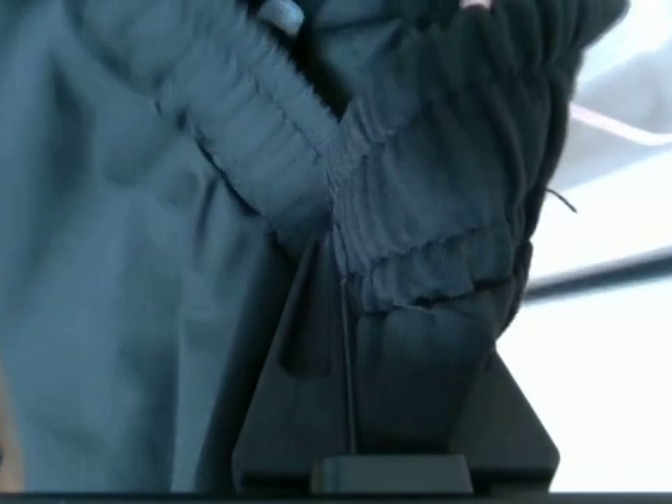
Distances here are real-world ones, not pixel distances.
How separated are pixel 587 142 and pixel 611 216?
104mm

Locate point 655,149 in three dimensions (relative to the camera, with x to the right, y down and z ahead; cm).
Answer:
(35.7, -11.5, 50.4)

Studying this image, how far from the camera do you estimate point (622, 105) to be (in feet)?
1.710

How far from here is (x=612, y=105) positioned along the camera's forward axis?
53.0cm

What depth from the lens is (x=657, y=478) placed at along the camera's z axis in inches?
28.33

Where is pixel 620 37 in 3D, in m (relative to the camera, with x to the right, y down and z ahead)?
(0.313, -0.236, 0.496)

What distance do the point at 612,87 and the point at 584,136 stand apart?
6.5 cm

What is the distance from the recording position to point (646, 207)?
55.2cm

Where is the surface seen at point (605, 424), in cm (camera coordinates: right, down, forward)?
(45.1, 28.9, 75.4)

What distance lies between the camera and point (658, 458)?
0.704 meters

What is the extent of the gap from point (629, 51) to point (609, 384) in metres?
0.500

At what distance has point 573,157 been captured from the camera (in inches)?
23.25

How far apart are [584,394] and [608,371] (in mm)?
77

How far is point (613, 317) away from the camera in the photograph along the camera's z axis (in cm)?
65.0

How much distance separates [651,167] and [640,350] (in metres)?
0.280

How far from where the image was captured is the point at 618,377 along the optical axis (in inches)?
27.68

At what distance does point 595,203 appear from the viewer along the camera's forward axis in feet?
1.954
